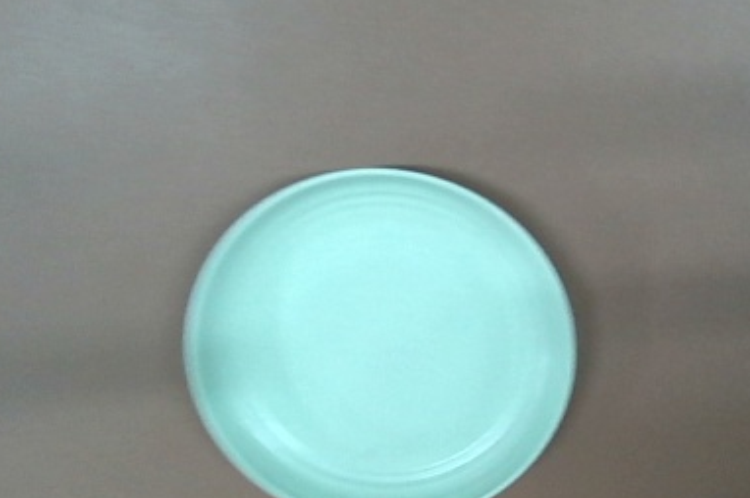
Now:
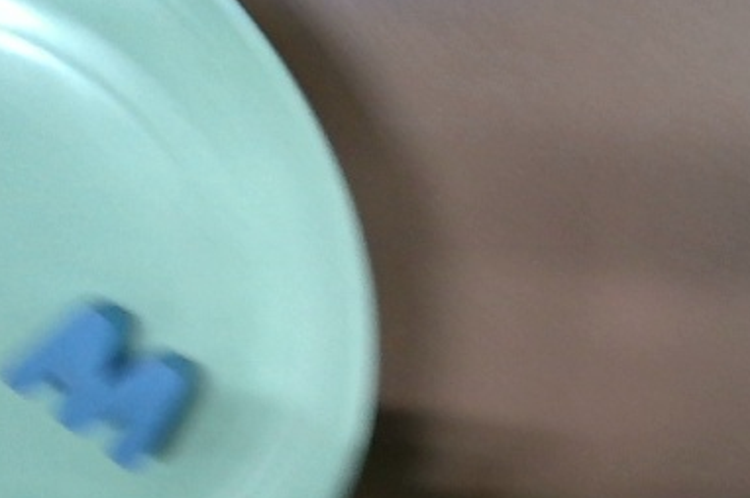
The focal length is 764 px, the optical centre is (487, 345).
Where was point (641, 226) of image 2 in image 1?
[664, 255]
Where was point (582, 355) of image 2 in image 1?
[650, 316]
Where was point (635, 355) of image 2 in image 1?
[674, 310]
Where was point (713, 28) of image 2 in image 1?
[677, 170]
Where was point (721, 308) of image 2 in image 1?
[707, 281]
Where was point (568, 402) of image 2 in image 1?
[648, 338]
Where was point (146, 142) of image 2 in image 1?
[453, 268]
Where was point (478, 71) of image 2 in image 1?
[585, 209]
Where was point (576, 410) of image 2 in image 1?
[653, 341]
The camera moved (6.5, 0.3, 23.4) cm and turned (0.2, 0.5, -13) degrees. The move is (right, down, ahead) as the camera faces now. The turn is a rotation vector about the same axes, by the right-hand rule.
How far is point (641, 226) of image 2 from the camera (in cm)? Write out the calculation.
Match in image 1: (664, 255)
Lens distortion: small
Without the rotation = (664, 255) rotated by (-0.2, -0.5, 13) degrees = (672, 299)
Parallax in y = 299 - 226 = 73 px
Pixels from centre = 299 - 345 = -46 px
Depth = (focal length * move down - pixels from centre * move ahead) / parallax = (764 * 0.3 - (-46) * 23.4) / 73 = (229.2 - (-1076.4)) / 73 = 1305.6 / 73 = 17.9 cm
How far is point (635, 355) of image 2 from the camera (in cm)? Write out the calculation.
Match in image 1: (674, 310)
Lens distortion: small
Without the rotation = (674, 310) rotated by (-0.2, -0.5, 13) degrees = (670, 355)
Parallax in x = 670 - 635 = 35 px
Pixels from centre = 670 - 487 = 183 px
Depth = (focal length * move right - pixels from centre * move ahead) / parallax = (764 * 6.5 - 183 * 23.4) / 35 = (4966 - 4282.2) / 35 = 683.8 / 35 = 19.5 cm
